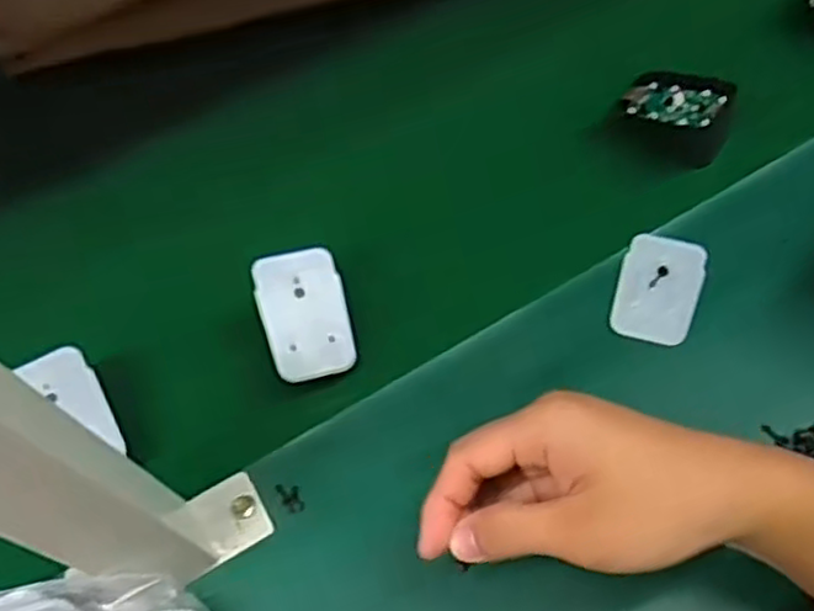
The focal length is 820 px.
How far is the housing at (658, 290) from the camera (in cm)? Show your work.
Endpoints: (671, 238), (646, 343)
Actual size ≈ 6.1 cm
Apparent size = √((671 − 646)² + (343 − 238)²) = 108 px
Depth = focal length × actual size ÷ apparent size = 820 × 6.1 ÷ 108 = 46.3 cm
